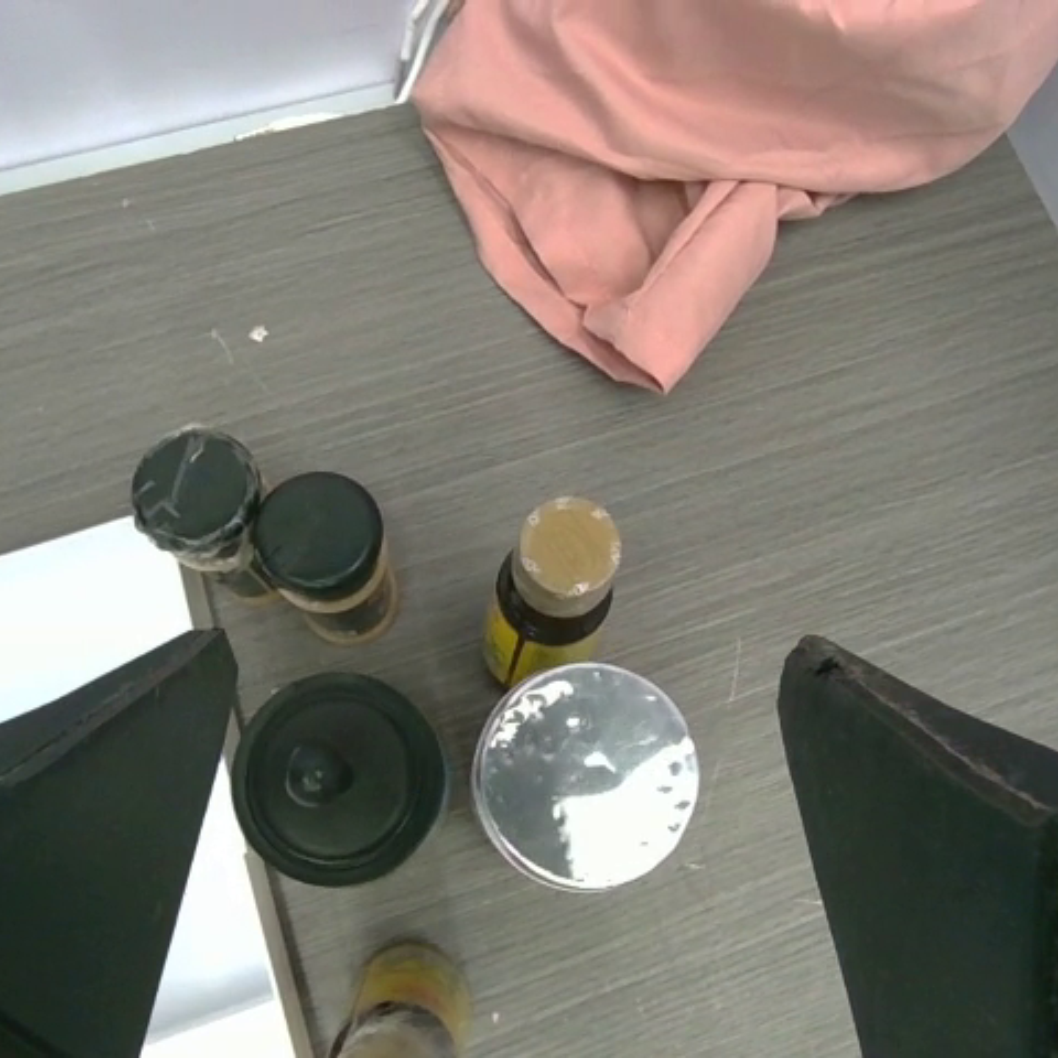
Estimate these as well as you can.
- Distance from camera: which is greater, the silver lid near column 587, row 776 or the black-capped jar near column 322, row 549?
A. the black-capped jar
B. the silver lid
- A
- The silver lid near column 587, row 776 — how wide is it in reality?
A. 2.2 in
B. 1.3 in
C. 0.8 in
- A
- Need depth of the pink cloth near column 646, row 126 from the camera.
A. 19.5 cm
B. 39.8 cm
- B
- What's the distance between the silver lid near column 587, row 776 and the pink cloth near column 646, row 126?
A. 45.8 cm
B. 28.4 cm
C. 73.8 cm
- B
